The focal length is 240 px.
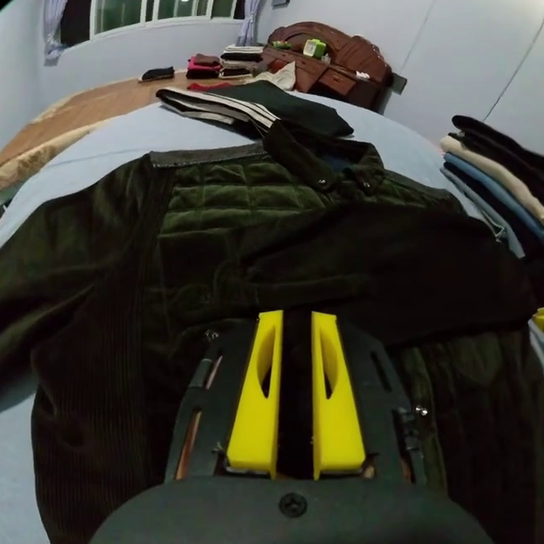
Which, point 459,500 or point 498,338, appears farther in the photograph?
point 498,338

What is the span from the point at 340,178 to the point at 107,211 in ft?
0.862

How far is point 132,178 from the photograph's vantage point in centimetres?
23.8

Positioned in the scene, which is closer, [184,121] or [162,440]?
[162,440]

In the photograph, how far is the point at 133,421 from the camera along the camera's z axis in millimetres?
110

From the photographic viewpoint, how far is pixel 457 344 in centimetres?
17.8

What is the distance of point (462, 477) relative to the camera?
0.341ft

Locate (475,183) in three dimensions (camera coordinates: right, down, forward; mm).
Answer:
(454, -233, 409)

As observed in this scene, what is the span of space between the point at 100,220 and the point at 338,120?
0.452m

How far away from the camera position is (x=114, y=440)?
9.9 centimetres

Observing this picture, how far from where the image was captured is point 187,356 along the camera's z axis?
0.142 meters

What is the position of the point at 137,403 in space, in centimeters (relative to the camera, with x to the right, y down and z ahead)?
(-8.5, 7.6, 11.7)

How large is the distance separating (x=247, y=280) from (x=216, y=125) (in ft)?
1.099

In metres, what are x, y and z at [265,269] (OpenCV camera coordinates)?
(-0.005, -0.002, 0.190)

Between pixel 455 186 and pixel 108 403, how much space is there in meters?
0.696

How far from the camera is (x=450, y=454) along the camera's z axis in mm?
117

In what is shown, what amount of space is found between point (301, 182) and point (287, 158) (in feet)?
0.137

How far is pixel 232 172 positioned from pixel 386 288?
0.210 metres

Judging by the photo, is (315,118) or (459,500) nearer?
(459,500)

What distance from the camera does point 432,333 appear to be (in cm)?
17.9

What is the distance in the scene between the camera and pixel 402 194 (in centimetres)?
30.8

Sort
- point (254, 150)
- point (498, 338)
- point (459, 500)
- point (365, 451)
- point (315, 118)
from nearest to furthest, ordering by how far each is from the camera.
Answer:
point (365, 451)
point (459, 500)
point (498, 338)
point (254, 150)
point (315, 118)

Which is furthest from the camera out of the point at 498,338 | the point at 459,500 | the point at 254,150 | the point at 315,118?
the point at 315,118
